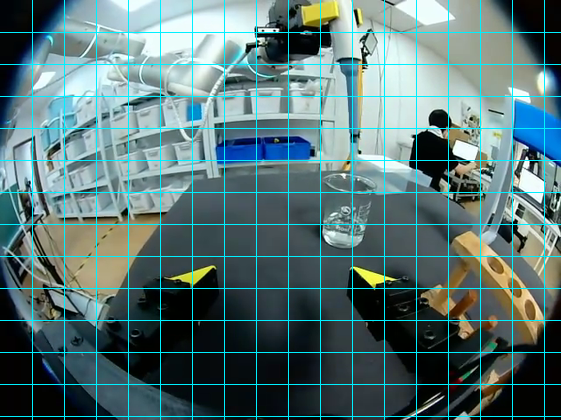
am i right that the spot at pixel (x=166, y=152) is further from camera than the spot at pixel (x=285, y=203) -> yes
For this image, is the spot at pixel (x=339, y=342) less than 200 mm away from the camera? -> yes
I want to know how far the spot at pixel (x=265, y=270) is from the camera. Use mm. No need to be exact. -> I'd say 197 mm.
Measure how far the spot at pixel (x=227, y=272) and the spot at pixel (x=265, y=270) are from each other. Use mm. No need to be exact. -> Just about 42 mm.
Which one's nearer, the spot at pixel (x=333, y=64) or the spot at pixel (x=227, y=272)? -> Pretty sure it's the spot at pixel (x=227, y=272).
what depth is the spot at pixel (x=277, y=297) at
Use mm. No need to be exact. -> Depth: 163 mm.
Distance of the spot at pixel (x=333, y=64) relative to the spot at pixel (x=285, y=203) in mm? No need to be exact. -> Best guess: 1738 mm.
